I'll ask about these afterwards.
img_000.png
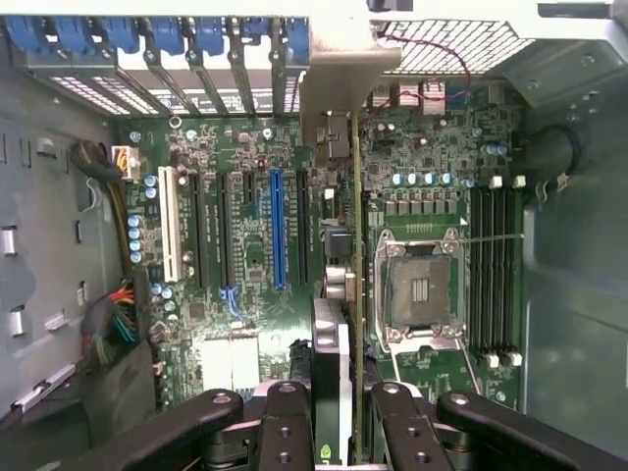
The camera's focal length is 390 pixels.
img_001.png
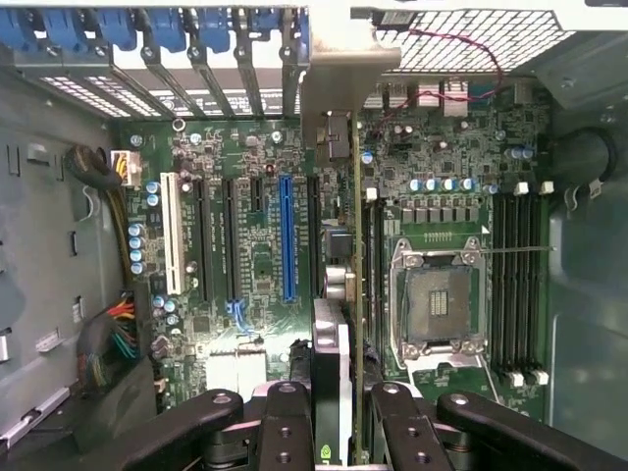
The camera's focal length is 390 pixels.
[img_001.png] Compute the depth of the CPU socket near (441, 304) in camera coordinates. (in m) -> 0.300 metres.
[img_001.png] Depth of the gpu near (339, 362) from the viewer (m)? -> Its depth is about 0.119 metres.
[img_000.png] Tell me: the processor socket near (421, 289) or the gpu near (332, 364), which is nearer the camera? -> The gpu is nearer the lens.
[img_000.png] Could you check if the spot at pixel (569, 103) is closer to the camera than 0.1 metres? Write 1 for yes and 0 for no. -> 0
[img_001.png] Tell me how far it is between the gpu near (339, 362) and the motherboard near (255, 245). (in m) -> Somewhere around 0.177 metres.
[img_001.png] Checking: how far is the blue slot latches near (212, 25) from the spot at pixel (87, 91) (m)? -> Best guess: 0.093 metres.
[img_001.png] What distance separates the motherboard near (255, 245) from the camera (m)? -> Approximately 0.286 metres.
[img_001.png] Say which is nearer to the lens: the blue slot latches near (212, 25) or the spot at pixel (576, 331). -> That would be the blue slot latches near (212, 25).
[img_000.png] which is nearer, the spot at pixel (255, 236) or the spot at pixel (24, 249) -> The nearer one is the spot at pixel (24, 249).
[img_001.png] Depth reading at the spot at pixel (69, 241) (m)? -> The spot at pixel (69, 241) sits about 0.218 metres away.
